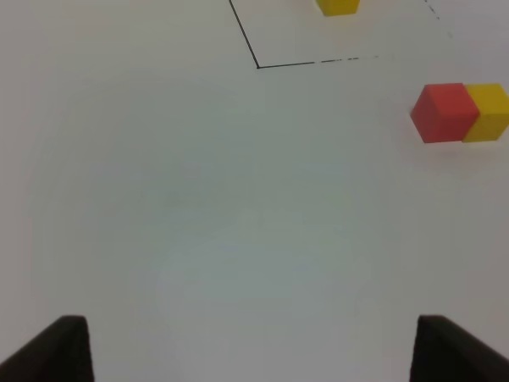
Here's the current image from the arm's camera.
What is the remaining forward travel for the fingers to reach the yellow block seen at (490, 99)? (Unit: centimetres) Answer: 35.6 centimetres
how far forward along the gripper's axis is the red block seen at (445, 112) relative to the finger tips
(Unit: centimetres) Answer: 34.6 centimetres
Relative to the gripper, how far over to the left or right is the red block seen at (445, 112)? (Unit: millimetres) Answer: right: 177 millimetres
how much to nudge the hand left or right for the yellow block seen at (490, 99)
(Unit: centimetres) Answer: right: 21.8 centimetres
